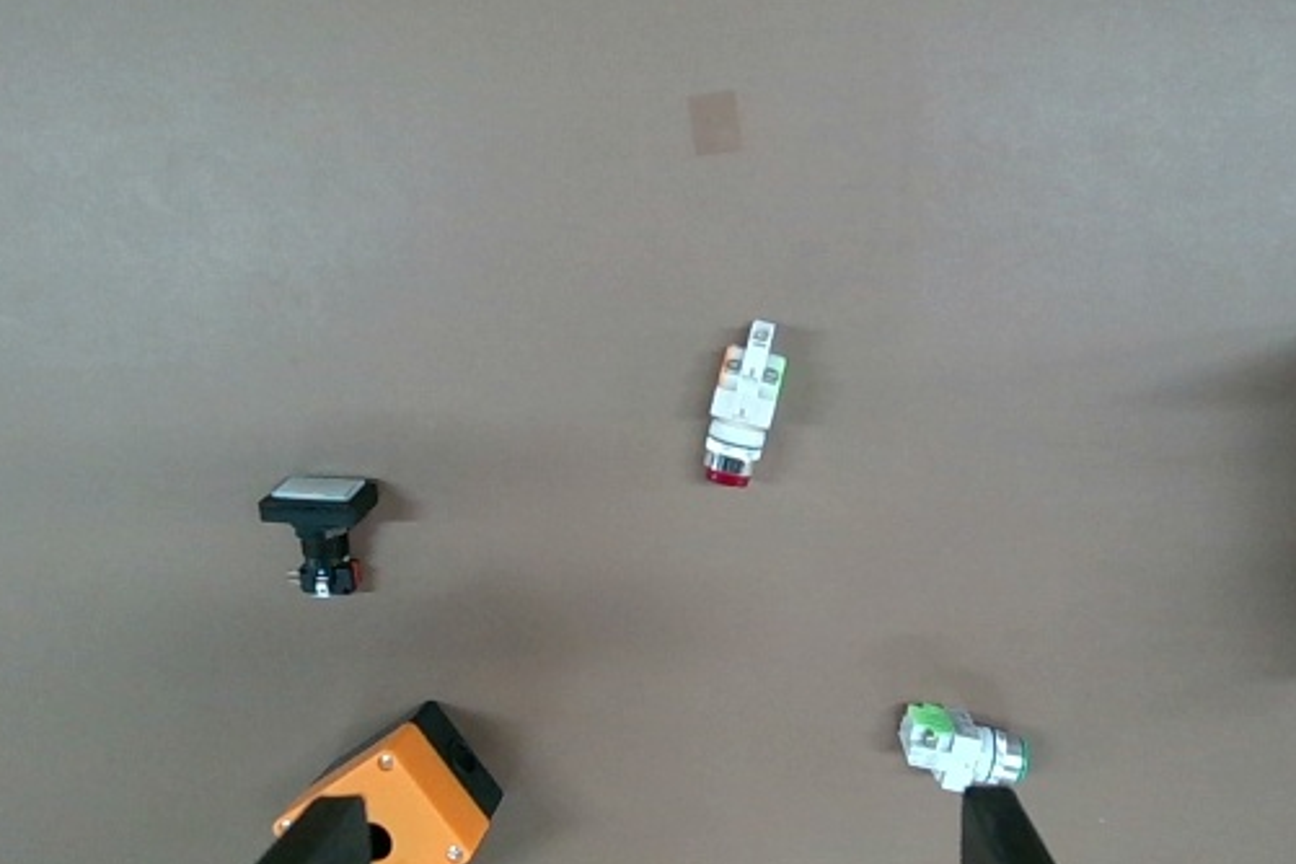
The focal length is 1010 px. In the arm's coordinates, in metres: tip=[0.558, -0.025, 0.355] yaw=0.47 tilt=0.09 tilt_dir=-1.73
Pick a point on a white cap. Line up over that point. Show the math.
White cap: pixel (316, 526)
Where the gripper would land: (749, 454)
Error right in the picture ≈ -0.218 m
Error up in the picture ≈ -0.034 m
Picture right, in the arm's axes = (cos(yaw), sin(yaw)) = (cos(0.47), sin(0.47)) = (0.892, 0.453)
Picture up, in the arm's axes = (-sin(yaw), cos(yaw)) = (-0.453, 0.892)
Move = error right * picture right + error up * picture up = -0.218 * (0.892, 0.453) + (-0.034) * (-0.453, 0.892) = (-0.179, -0.129) m
Goal = tip + move = (0.558, -0.025) + (-0.179, -0.129) = (0.379, -0.154) m
Length of the move = sqrt((-0.179)^2 + (-0.129)^2) = 0.221 m
Lined up to begin with (within 0.02 m)? 0.221 >= 0.02, so no
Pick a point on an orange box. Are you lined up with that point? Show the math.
Orange box: pixel (391, 798)
Where the gripper would land: (749, 454)
Error right in the picture ≈ -0.176 m
Error up in the picture ≈ -0.162 m
Picture right, in the arm's axes = (cos(yaw), sin(yaw)) = (cos(0.47), sin(0.47)) = (0.892, 0.453)
Picture up, in the arm's axes = (-sin(yaw), cos(yaw)) = (-0.453, 0.892)
Move = error right * picture right + error up * picture up = -0.176 * (0.892, 0.453) + (-0.162) * (-0.453, 0.892) = (-0.084, -0.224) m
Goal = tip + move = (0.558, -0.025) + (-0.084, -0.224) = (0.474, -0.249) m
Length of the move = sqrt((-0.084)^2 + (-0.224)^2) = 0.239 m
Lined up (within 0.02 m)? 0.239 >= 0.02, so no
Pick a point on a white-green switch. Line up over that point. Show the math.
White-green switch: pixel (963, 743)
Where the gripper would land: (749, 454)
Error right in the picture ≈ 0.106 m
Error up in the picture ≈ -0.149 m
Picture right, in the arm's axes = (cos(yaw), sin(yaw)) = (cos(0.47), sin(0.47)) = (0.892, 0.453)
Picture up, in the arm's axes = (-sin(yaw), cos(yaw)) = (-0.453, 0.892)
Move = error right * picture right + error up * picture up = 0.106 * (0.892, 0.453) + (-0.149) * (-0.453, 0.892) = (0.162, -0.085) m
Goal = tip + move = (0.558, -0.025) + (0.162, -0.085) = (0.720, -0.110) m
Length of the move = sqrt(0.162^2 + (-0.085)^2) = 0.183 m
Lined up to begin with (within 0.02 m)? 0.183 >= 0.02, so no
